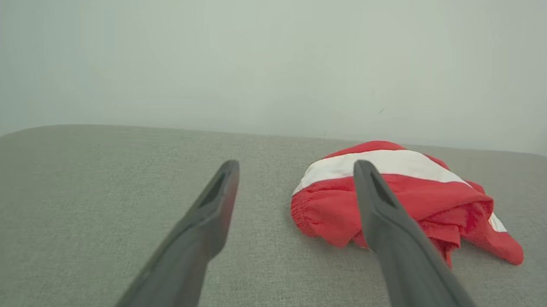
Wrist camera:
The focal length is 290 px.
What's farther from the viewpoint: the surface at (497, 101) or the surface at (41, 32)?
The surface at (497, 101).

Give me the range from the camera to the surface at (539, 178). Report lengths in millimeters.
471mm.

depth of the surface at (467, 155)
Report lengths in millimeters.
513mm.

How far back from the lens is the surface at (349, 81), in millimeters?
593mm.

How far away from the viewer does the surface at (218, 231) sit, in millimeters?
85mm.

